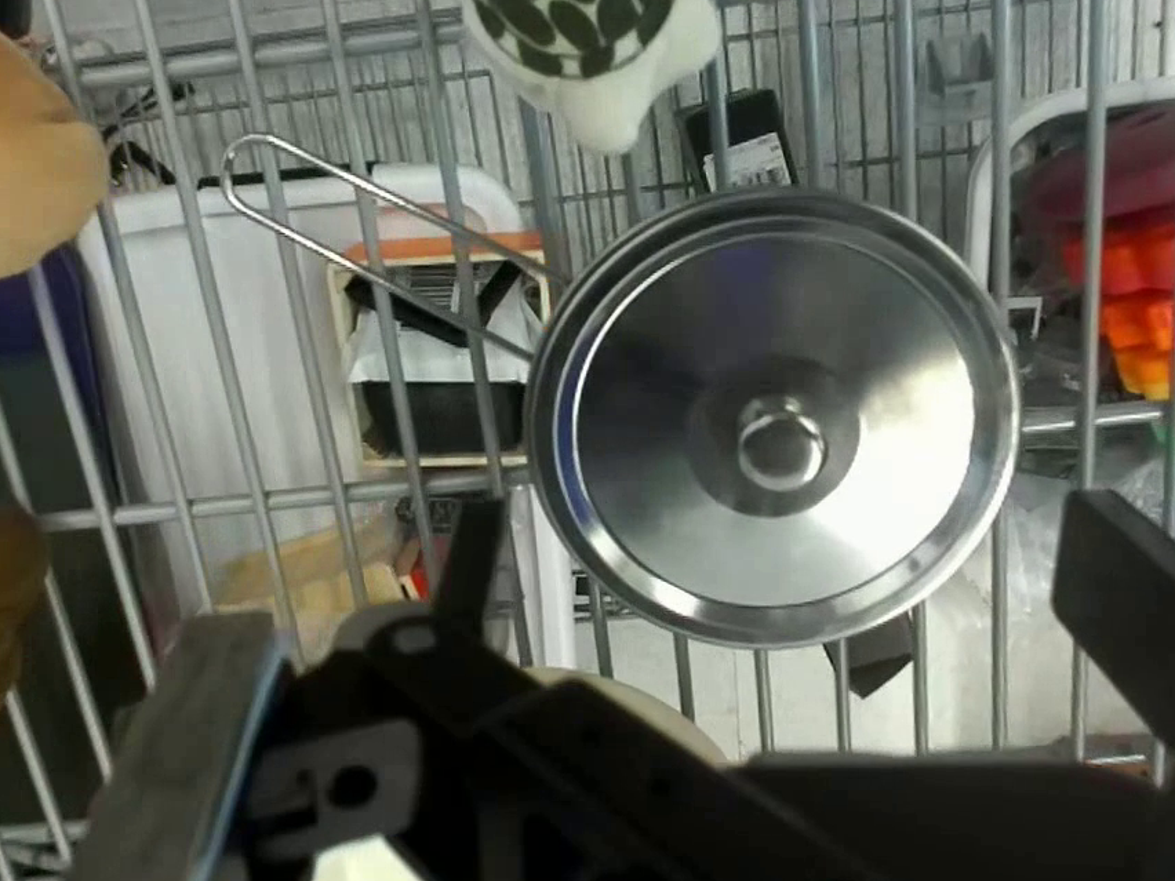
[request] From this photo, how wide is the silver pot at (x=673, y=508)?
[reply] 97 millimetres
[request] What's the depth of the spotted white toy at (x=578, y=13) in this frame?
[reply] 186 millimetres
